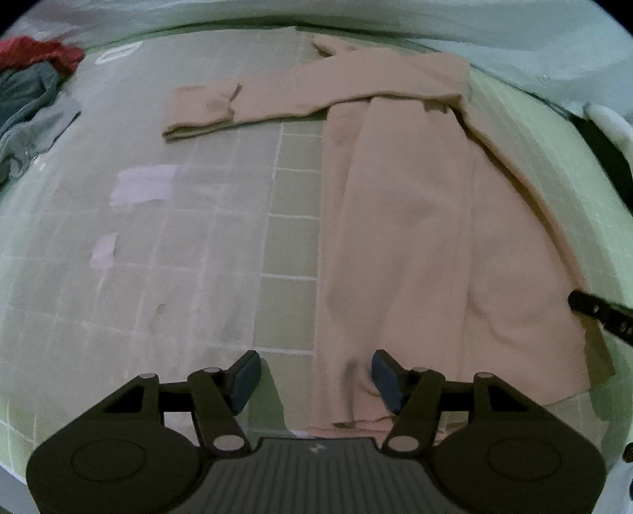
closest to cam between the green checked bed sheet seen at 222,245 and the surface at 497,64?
That's the green checked bed sheet seen at 222,245.
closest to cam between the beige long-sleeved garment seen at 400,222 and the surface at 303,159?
That's the beige long-sleeved garment seen at 400,222.
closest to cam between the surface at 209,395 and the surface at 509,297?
That's the surface at 209,395.
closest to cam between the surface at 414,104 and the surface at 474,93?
That's the surface at 414,104.
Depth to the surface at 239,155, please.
Maybe 21.9 centimeters.
